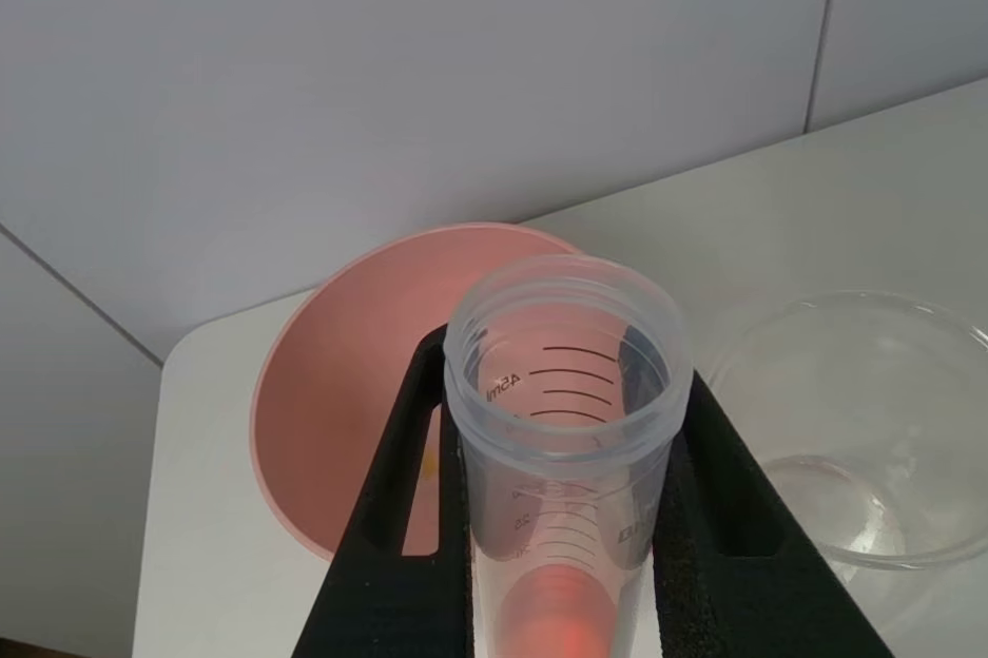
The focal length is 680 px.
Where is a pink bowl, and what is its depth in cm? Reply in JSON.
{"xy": [340, 356], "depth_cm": 29.9}
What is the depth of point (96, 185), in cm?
31.0
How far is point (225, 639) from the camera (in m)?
0.305
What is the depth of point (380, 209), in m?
0.356
